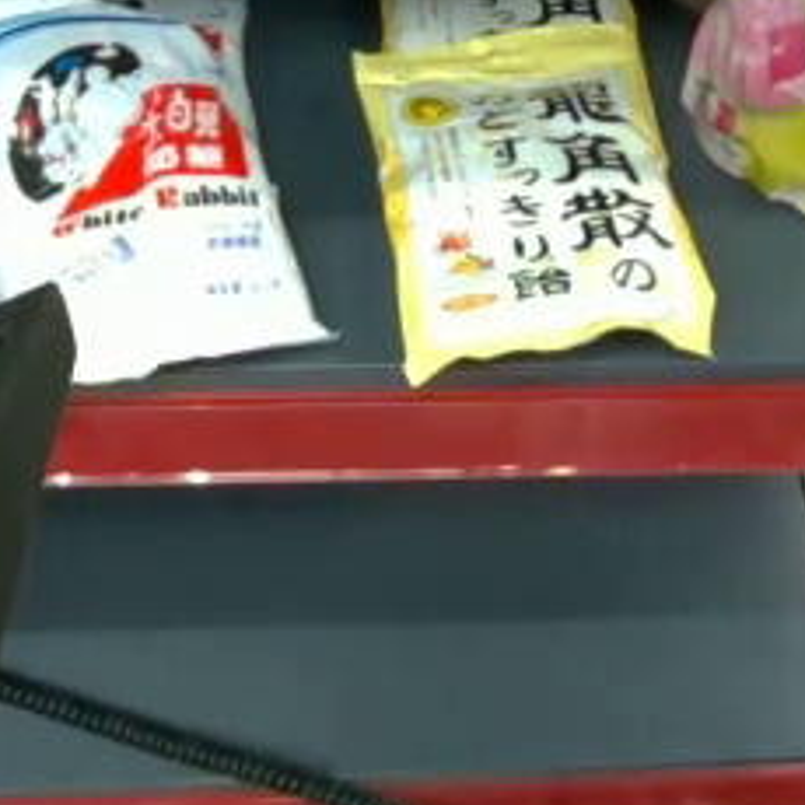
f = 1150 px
The yellow bag located at <544, 243>: how wide? Spell it out.
Twelve centimetres.

